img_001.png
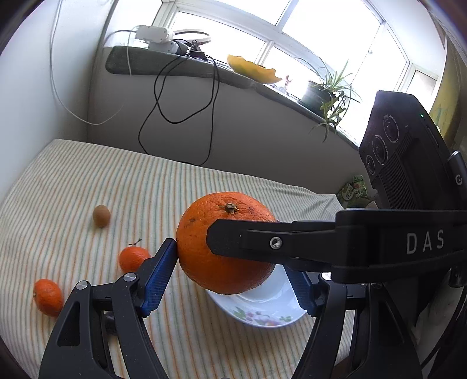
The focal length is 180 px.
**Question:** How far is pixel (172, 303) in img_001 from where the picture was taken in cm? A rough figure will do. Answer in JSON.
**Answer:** {"estimate_cm": 16}

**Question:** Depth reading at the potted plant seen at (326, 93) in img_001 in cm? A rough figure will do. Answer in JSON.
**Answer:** {"estimate_cm": 46}

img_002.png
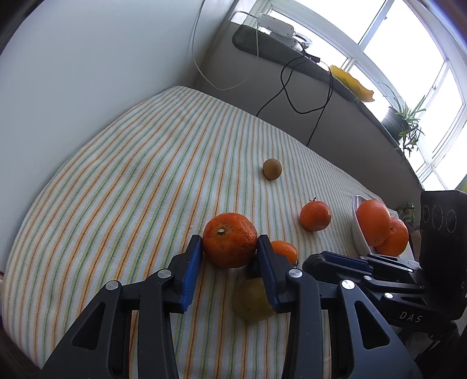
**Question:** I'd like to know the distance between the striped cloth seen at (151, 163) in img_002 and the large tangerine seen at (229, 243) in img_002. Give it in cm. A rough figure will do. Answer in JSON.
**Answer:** {"estimate_cm": 10}

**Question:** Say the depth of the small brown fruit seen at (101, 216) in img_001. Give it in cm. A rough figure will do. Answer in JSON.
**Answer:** {"estimate_cm": 18}

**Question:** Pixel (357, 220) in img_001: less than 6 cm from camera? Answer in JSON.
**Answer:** {"estimate": true}

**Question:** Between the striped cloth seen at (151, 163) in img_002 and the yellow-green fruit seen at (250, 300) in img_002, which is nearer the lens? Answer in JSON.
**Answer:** {"estimate": "yellow-green fruit"}

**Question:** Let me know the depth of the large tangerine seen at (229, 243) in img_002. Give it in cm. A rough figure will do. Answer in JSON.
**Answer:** {"estimate_cm": 11}

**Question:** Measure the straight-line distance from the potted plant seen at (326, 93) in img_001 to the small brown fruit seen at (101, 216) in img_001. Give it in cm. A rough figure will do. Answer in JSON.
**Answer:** {"estimate_cm": 66}

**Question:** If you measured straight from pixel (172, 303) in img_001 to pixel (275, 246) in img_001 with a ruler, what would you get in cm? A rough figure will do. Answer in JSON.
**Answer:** {"estimate_cm": 16}

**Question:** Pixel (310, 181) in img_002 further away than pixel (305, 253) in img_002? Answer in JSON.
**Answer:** {"estimate": true}

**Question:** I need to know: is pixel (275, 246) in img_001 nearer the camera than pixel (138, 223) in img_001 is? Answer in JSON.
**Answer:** {"estimate": true}

